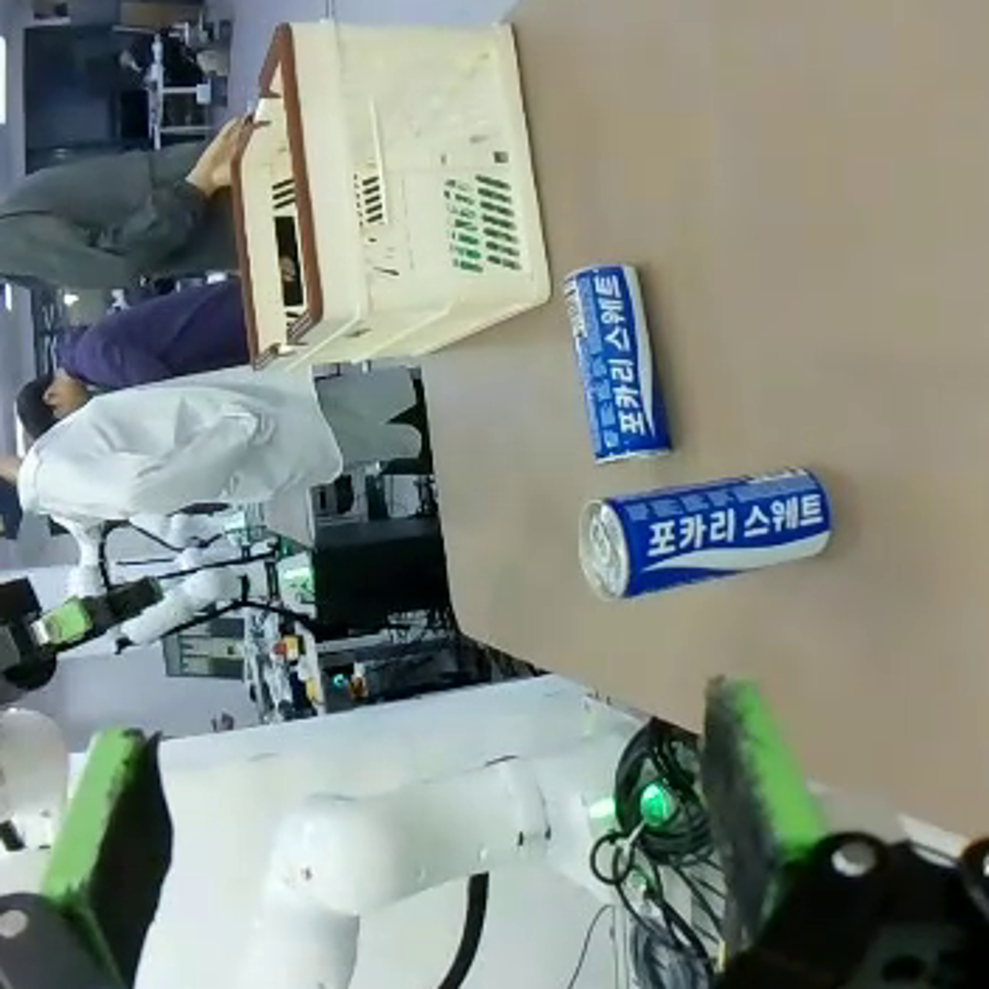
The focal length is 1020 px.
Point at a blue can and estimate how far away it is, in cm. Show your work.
Position in the image: (672, 538)
Edges: (695, 484), (714, 577)
Span in pixels = √((714 − 695)² + (577 − 484)²) = 95 px
True span ≈ 4.9 cm
Distance = focal length × true span ÷ span in pixels = 1020 × 4.9 ÷ 95 = 52.6 cm
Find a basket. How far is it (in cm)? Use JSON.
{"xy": [383, 195], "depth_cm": 78.6}
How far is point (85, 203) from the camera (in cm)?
187.2
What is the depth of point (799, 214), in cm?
51.4
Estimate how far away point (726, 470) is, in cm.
61.6
